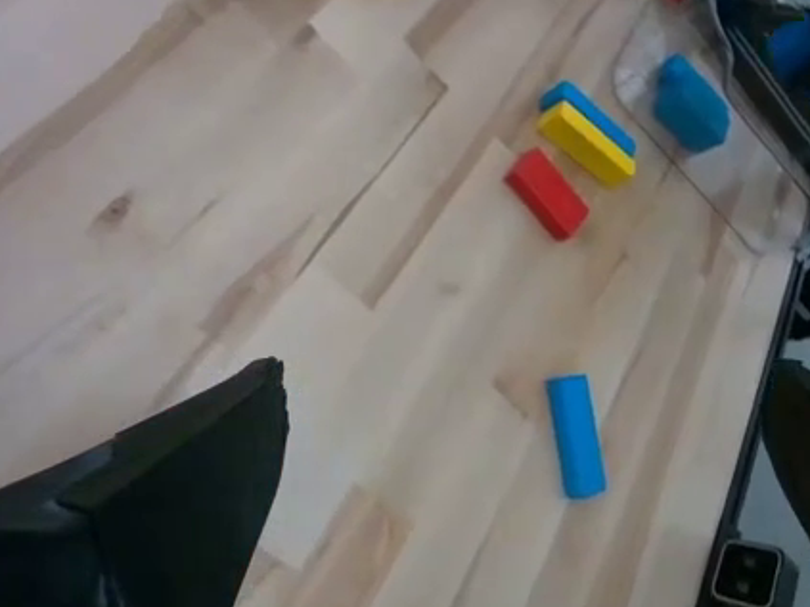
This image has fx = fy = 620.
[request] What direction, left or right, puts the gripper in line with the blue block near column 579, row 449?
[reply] Right.
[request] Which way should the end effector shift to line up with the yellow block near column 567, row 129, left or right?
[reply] Hmm, right.
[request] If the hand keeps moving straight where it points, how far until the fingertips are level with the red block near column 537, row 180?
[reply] 0.318 metres ahead.
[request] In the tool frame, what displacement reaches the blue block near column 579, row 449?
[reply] Go 0.056 metres right, 0.178 metres down and 0.234 metres forward.
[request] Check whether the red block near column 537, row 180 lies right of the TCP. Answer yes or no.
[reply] yes
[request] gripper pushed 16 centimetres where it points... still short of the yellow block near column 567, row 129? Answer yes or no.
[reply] yes
